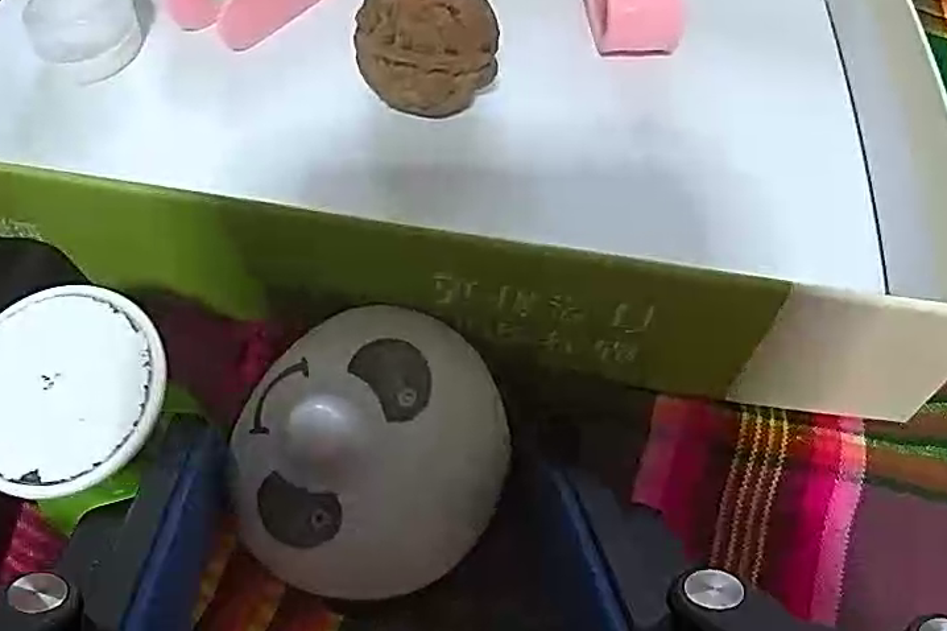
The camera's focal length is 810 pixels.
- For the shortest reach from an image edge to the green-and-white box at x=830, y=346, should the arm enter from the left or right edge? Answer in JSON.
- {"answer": "right"}
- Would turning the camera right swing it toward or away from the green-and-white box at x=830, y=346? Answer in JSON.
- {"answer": "toward"}
